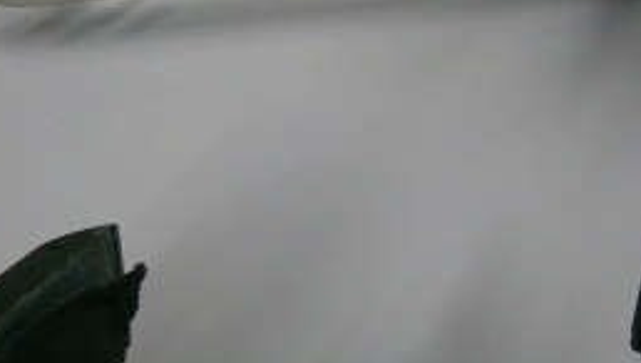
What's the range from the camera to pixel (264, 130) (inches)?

Maybe 8.2 inches.

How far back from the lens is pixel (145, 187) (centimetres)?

It's 19.2 centimetres away.

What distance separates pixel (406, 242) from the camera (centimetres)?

Close to 17.8 centimetres.

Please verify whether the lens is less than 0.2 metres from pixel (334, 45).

No

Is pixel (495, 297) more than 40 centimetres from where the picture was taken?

No

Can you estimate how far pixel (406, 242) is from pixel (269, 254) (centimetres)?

Roughly 4.5 centimetres in a straight line.

